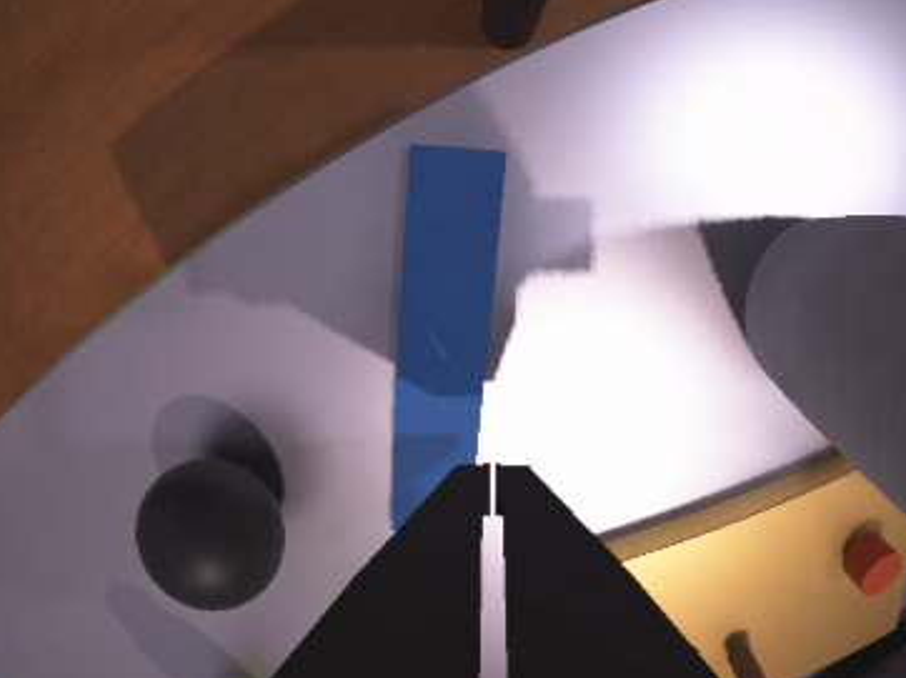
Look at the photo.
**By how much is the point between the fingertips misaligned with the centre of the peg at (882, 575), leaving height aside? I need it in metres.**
0.144 m

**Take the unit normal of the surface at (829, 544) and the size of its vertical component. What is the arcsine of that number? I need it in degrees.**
90°

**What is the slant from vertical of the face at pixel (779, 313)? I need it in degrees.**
6°

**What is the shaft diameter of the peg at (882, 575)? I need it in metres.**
0.018 m

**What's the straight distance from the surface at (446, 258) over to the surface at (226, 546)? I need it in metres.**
0.088 m

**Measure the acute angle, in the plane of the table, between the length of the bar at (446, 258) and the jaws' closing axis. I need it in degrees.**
84°

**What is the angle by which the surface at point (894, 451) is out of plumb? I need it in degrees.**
1°

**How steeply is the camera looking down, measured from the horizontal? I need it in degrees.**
74°

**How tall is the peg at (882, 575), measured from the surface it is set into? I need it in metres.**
0.014 m

